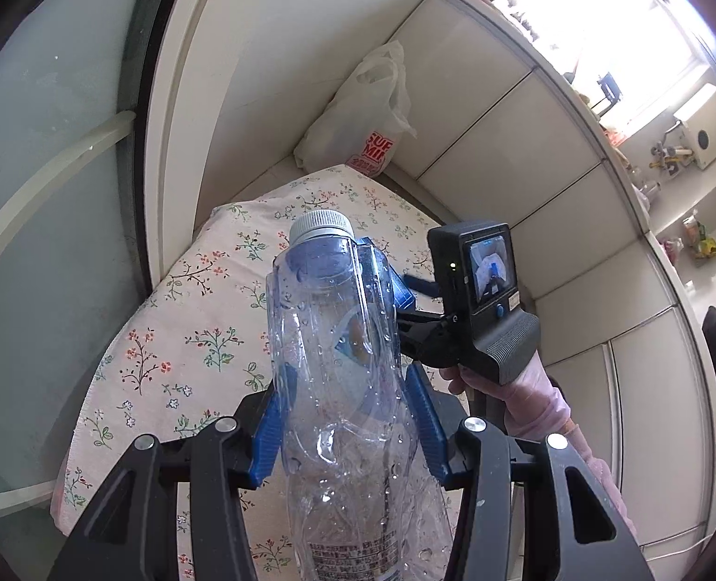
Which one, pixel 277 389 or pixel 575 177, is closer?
pixel 277 389

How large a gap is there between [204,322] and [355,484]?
0.235 m

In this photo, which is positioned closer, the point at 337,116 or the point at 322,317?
the point at 322,317

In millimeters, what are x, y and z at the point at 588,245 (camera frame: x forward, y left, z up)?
(911, -971, 199)

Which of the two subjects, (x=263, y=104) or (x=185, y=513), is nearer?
(x=185, y=513)

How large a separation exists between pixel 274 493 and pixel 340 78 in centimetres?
91.4

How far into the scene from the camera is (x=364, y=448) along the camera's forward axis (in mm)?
86

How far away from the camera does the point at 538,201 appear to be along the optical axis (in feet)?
2.938

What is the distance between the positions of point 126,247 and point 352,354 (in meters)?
0.226

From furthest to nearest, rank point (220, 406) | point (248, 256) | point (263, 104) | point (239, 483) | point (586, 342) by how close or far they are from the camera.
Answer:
point (586, 342), point (263, 104), point (248, 256), point (220, 406), point (239, 483)

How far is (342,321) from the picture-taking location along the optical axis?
109 mm

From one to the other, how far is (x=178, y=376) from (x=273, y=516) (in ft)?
0.527

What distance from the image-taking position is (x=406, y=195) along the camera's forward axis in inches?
42.32

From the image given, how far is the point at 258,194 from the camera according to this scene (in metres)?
0.720

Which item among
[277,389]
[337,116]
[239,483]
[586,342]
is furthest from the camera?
[586,342]

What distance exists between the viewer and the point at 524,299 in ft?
4.103

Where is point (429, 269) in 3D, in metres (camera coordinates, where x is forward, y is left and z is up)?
(0.498, -0.127, 0.038)

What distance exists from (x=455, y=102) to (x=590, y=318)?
3.105ft

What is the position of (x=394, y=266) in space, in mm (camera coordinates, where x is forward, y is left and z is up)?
(447, -57, 38)

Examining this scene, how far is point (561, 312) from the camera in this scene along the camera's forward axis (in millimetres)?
1029

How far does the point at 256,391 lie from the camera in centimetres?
25.5

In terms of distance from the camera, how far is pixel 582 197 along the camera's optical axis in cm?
79.6

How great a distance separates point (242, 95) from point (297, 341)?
0.443 m
